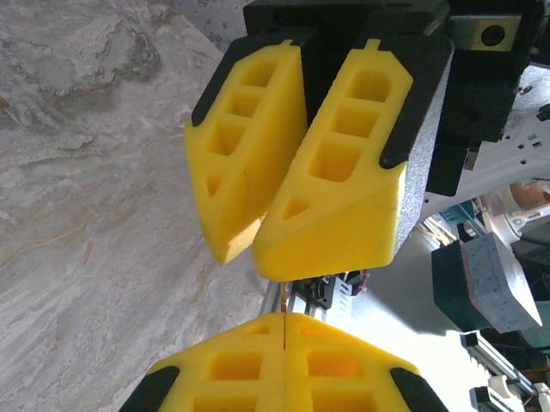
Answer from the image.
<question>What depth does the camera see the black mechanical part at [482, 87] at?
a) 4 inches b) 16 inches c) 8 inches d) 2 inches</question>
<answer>a) 4 inches</answer>
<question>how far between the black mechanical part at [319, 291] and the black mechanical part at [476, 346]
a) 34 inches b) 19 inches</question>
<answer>b) 19 inches</answer>
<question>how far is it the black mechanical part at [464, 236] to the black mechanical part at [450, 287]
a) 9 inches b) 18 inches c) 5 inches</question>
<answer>b) 18 inches</answer>
